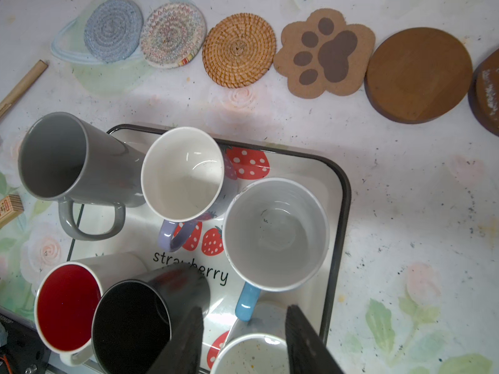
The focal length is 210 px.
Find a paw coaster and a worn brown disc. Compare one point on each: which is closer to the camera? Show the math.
Paw coaster: at (322, 59), depth: about 27.5 cm
Worn brown disc: at (419, 70), depth: about 24.7 cm
Depths: 24.7 < 27.5
Closer to the camera: worn brown disc
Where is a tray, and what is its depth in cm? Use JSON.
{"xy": [313, 170], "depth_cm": 25.8}
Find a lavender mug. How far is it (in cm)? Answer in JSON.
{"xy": [188, 179], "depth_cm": 28.3}
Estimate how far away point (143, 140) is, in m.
0.306
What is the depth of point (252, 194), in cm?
18.9
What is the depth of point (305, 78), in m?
0.276
